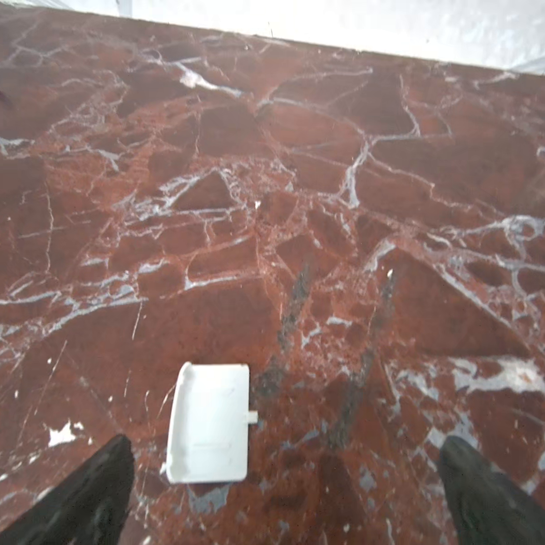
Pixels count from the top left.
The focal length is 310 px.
How deep is the marble near (422, 235) relative to the fingertips, in the gripper's pointing direction?

Approx. 5.6 inches.

Compute the x-y correction (gripper frame, no approach) needed to point the gripper at the marble near (422, 235).

Right: 4.0 inches, up: 0.5 inches.

